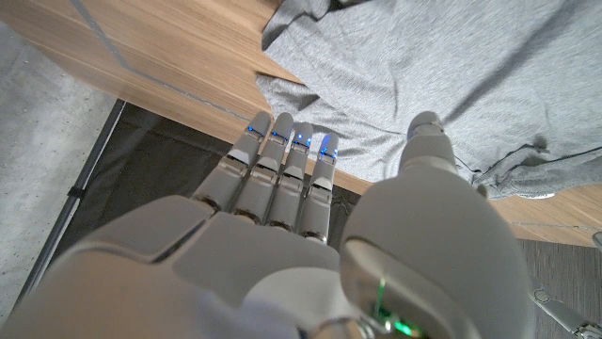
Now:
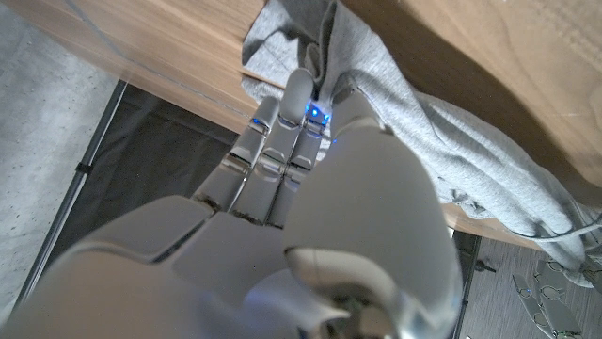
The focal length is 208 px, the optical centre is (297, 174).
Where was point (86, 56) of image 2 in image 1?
[84, 74]
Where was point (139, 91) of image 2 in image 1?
[139, 110]
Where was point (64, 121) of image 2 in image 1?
[56, 144]
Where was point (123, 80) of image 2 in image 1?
[122, 99]
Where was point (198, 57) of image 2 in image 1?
[215, 55]
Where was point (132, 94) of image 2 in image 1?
[130, 113]
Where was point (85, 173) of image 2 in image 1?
[78, 198]
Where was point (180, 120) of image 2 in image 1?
[180, 137]
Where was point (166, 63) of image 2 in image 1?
[175, 69]
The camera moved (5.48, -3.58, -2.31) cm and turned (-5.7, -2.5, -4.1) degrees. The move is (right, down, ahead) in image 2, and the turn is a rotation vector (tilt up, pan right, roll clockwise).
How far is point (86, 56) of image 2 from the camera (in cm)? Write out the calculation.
In image 1: (84, 74)
Lens distortion: small, but non-square pixels can throw off triangulation
Depth by eye ≈ 52.4 cm
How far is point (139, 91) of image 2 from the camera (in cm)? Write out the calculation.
In image 1: (139, 110)
Lens distortion: small, but non-square pixels can throw off triangulation
Depth by eye ≈ 65.7 cm
